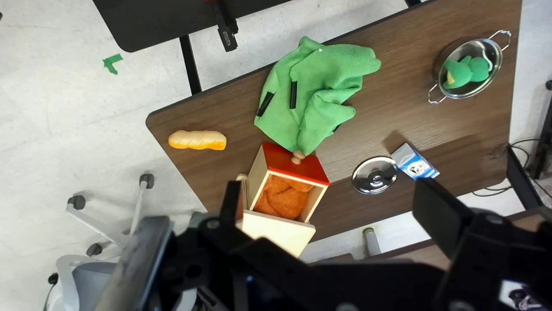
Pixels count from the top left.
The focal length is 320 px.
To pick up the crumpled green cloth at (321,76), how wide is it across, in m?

Best guess: 0.214 m.

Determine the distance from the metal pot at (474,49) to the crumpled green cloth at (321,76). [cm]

About 25.1 cm.

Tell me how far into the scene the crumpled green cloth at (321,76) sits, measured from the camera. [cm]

That's 50.5 cm.

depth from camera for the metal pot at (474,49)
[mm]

Its depth is about 510 mm.

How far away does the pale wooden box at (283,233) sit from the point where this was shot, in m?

0.594 m or so.

